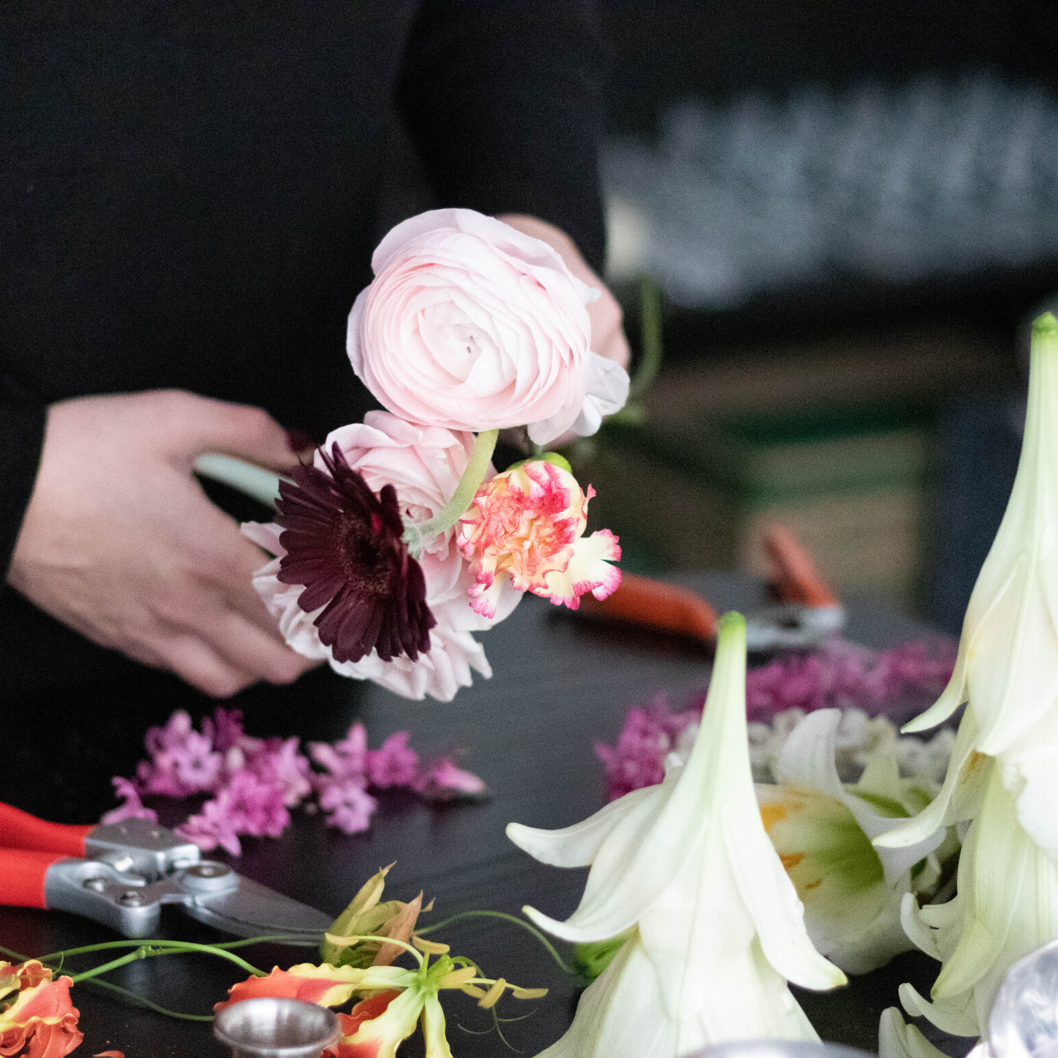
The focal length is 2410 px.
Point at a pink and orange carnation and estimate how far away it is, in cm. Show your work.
Pixel: (536, 539)
Endpoints: (464, 513), (619, 572)
Size in the image = sqrt((619 - 464)^2 + (572 - 513)^2) = 166 px
Physical size: about 5.3 cm
Distance = focal length * physical size / size in the image = 2410 * 5.3 / 166 = 76.9 cm
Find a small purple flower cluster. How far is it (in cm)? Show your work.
Pixel: (275, 779)
Endpoints: (112, 779), (483, 782)
Size in the image = sqrt((483 - 112)^2 + (782 - 779)^2) = 371 px
Physical size: about 15.7 cm
Distance = focal length * physical size / size in the image = 2410 * 15.7 / 371 = 102.0 cm
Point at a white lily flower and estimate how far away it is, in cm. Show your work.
Pixel: (1045, 739)
Endpoints: (979, 1031), (1055, 321)
Size in the image = sqrt((1055 - 979)^2 + (1031 - 321)^2) = 714 px
Physical size: about 23.0 cm
Distance = focal length * physical size / size in the image = 2410 * 23.0 / 714 = 77.6 cm
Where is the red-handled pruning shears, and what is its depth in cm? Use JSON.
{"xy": [60, 864], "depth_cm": 89.8}
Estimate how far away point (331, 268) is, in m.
1.24
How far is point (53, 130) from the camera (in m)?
1.10
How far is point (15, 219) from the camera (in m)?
1.11
